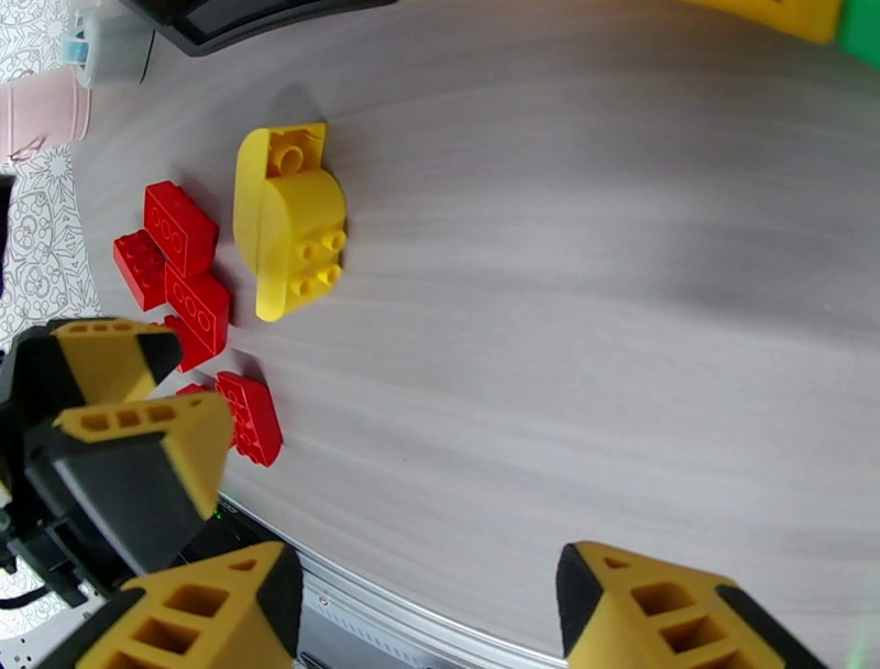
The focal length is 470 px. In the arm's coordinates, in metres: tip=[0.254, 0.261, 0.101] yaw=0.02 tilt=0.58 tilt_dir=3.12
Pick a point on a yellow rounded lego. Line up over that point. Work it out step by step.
Yellow rounded lego: pixel (288, 221)
Going straight down, the gripper lands at: (584, 385)
Offset right in the picture: about -0.104 m
Offset up in the picture: about 0.052 m
Picture right, in the arm's axes = (cos(yaw), sin(yaw)) = (cos(0.02), sin(0.02)) = (1.000, 0.020)
Picture up, in the arm's axes = (-sin(yaw), cos(yaw)) = (-0.020, 1.000)
Move = offset right * picture right + offset up * picture up = -0.104 * (1.000, 0.020) + 0.052 * (-0.020, 1.000) = (-0.105, 0.050) m
Goal = tip + move = (0.254, 0.261) + (-0.105, 0.050) = (0.149, 0.311) m
Length of the move = sqrt((-0.105)^2 + 0.050^2) = 0.116 m
Lined up before the move (within 0.02 m)? 0.116 >= 0.02, so no
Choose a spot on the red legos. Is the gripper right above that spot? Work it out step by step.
Red legos: pixel (186, 276)
Going straight down, the gripper lands at: (584, 385)
Offset right in the picture: about -0.218 m
Offset up in the picture: about 0.013 m
Picture right, in the arm's axes = (cos(yaw), sin(yaw)) = (cos(0.02), sin(0.02)) = (1.000, 0.020)
Picture up, in the arm's axes = (-sin(yaw), cos(yaw)) = (-0.020, 1.000)
Move = offset right * picture right + offset up * picture up = -0.218 * (1.000, 0.020) + 0.013 * (-0.020, 1.000) = (-0.218, 0.009) m
Goal = tip + move = (0.254, 0.261) + (-0.218, 0.009) = (0.036, 0.270) m
Length of the move = sqrt((-0.218)^2 + 0.009^2) = 0.218 m
Lined up (within 0.02 m)? 0.218 >= 0.02, so no
